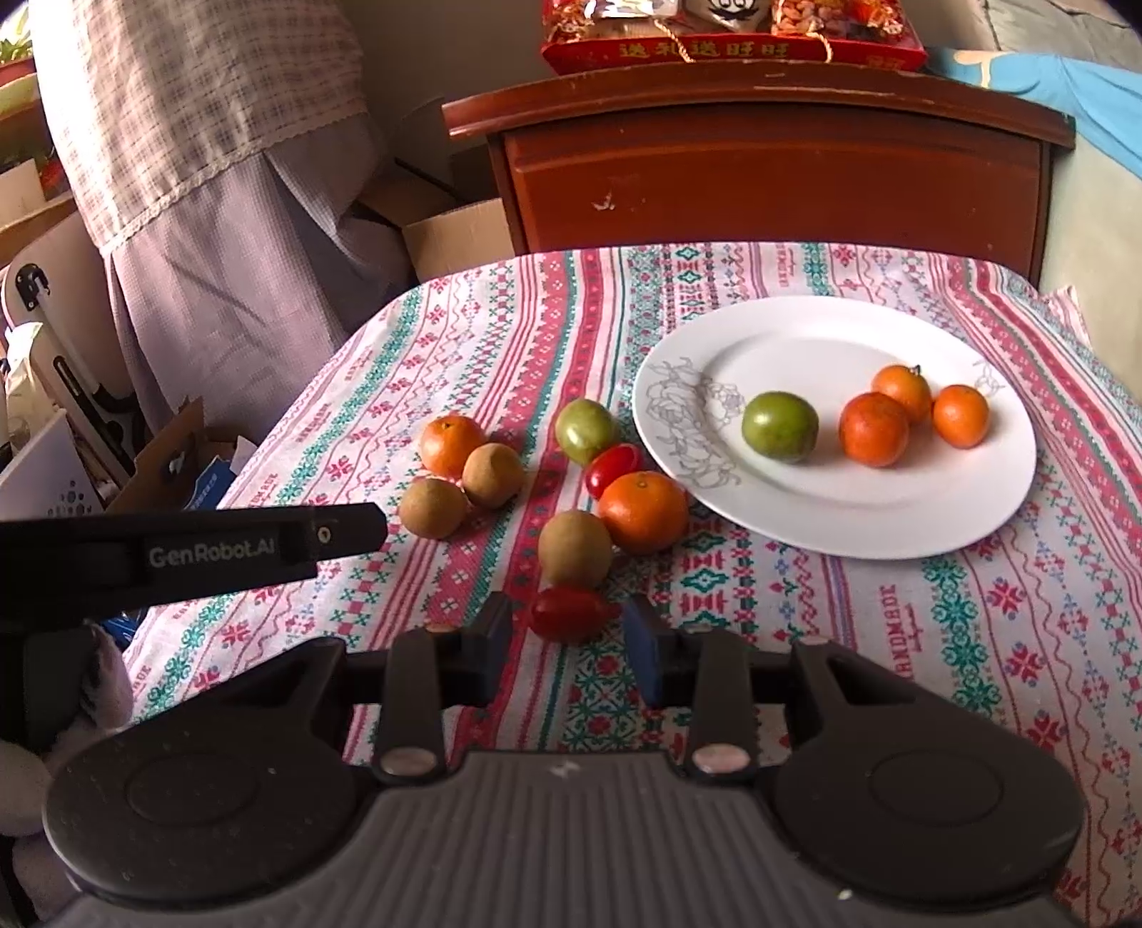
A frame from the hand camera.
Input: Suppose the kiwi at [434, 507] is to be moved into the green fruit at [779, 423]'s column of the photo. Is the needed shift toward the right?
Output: yes
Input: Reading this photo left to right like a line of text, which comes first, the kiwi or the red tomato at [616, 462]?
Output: the kiwi
